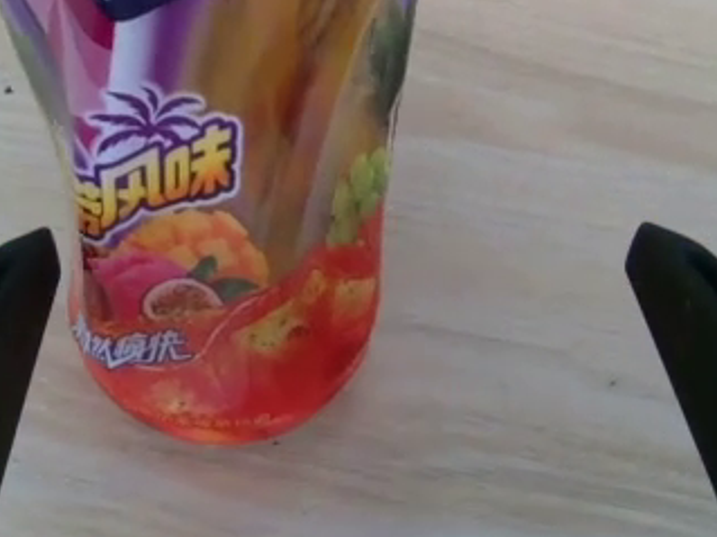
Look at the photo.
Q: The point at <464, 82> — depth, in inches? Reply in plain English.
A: From the lens, the point at <464, 82> is about 10.0in away.
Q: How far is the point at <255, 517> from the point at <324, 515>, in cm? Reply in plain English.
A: The point at <255, 517> and the point at <324, 515> are 1.5cm apart.
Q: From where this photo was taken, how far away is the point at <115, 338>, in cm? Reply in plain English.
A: The point at <115, 338> lies at roughly 12.9cm from the camera.
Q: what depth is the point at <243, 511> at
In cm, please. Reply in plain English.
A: In camera coordinates, the point at <243, 511> has a depth of 15.7cm.
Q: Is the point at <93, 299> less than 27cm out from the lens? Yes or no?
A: yes
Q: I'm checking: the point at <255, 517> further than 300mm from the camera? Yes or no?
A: no
